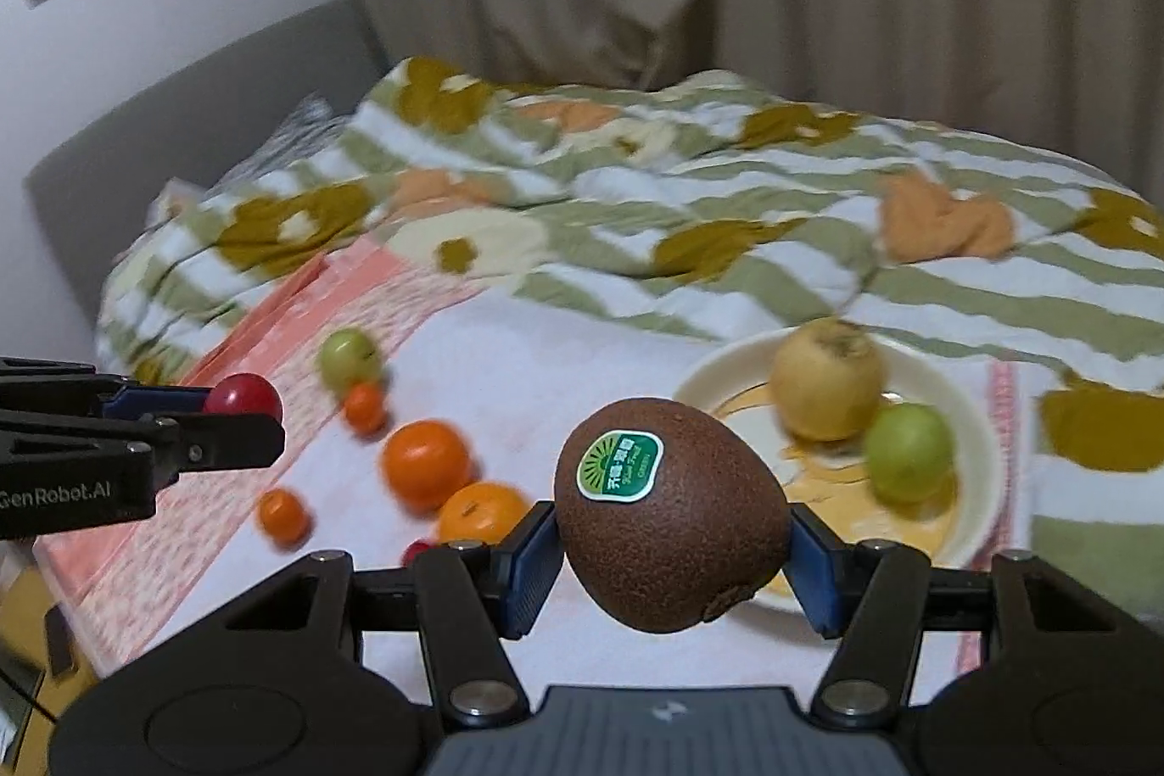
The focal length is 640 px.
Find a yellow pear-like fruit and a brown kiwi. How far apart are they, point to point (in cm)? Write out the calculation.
Yellow pear-like fruit: pixel (825, 381), depth ≈ 34.1 cm
Brown kiwi: pixel (674, 556), depth ≈ 11.6 cm
Gap across the image ≈ 9.0 cm
Depth gap = 34.1 - 11.6 = 22.5 cm
Straight-line distance = √(gap across the image² + depth gap²) = √(9.0² + 22.5²) = 24.2 cm
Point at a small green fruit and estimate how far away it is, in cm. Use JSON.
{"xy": [910, 445], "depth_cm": 30.7}
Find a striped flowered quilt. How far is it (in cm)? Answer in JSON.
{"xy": [717, 209], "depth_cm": 95.6}
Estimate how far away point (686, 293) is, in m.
0.769
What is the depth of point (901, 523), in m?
0.322
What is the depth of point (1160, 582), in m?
0.374
